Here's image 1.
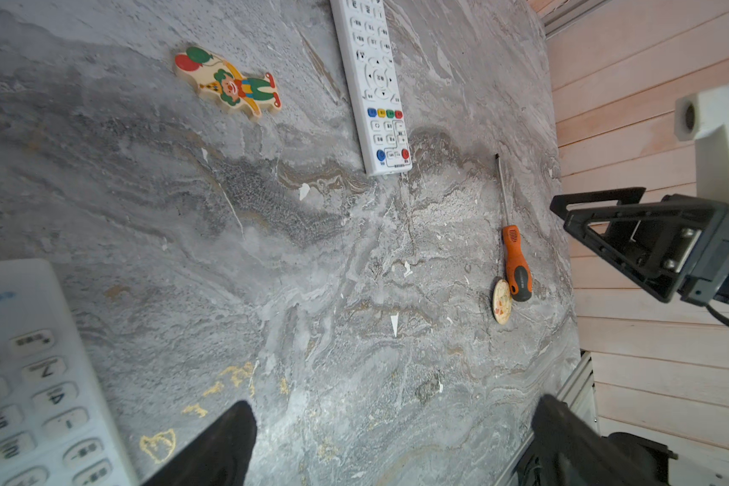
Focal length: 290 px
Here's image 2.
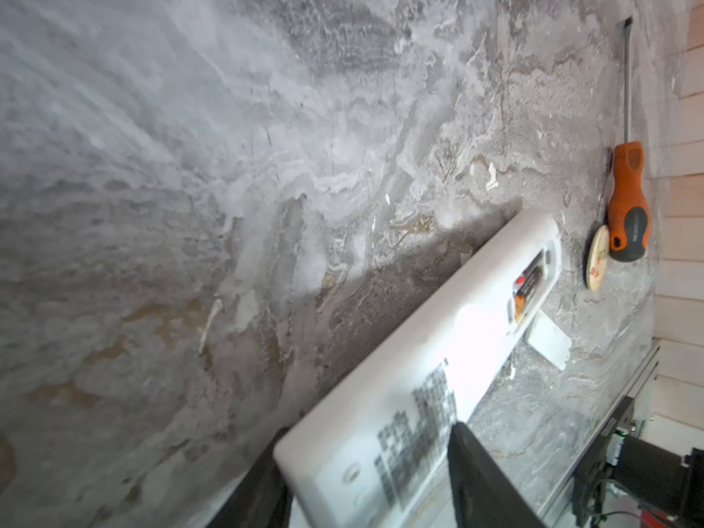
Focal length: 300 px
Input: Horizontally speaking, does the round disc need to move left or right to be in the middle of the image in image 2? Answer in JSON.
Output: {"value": "left"}
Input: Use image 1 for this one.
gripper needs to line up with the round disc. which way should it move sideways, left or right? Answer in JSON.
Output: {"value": "right"}
